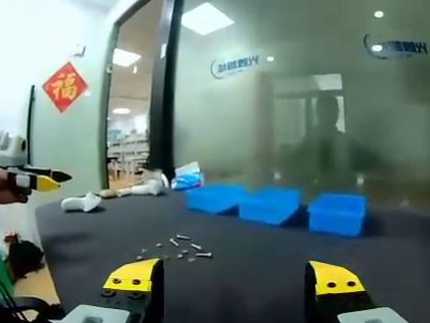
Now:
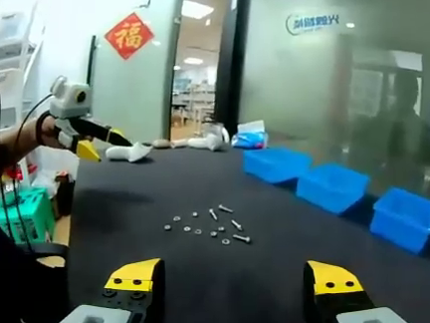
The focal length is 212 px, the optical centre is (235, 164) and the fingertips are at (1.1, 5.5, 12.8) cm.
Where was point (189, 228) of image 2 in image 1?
[158, 255]
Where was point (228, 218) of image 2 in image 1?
[188, 243]
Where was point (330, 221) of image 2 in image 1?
[274, 231]
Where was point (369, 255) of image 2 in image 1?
[314, 246]
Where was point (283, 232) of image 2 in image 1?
[236, 246]
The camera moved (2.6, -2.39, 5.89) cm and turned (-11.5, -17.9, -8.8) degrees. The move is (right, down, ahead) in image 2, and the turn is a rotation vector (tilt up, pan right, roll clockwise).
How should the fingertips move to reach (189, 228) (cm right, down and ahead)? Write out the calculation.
Match in image 1: (158, 255)
Lens distortion: too large to triangulate
Estimated depth ≈ 29.0 cm
Right of the camera ≈ -6.6 cm
Down from the camera ≈ 9.3 cm
Offset = (right, down, depth) - fingertips = (-6.6, 9.3, 29.0) - (1.1, 5.5, 12.8) = (-7.7, 3.8, 16.2) cm
If I closed now, would that point be between the fingertips? no
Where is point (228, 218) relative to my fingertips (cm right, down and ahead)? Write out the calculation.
Match in image 1: (188, 243)
Lens distortion: too large to triangulate
Estimated depth ≈ 32.9 cm
Right of the camera ≈ -1.1 cm
Down from the camera ≈ 8.7 cm
Offset = (right, down, depth) - fingertips = (-1.1, 8.7, 32.9) - (1.1, 5.5, 12.8) = (-2.2, 3.2, 20.1) cm
If I closed now, would that point be between the fingertips? no
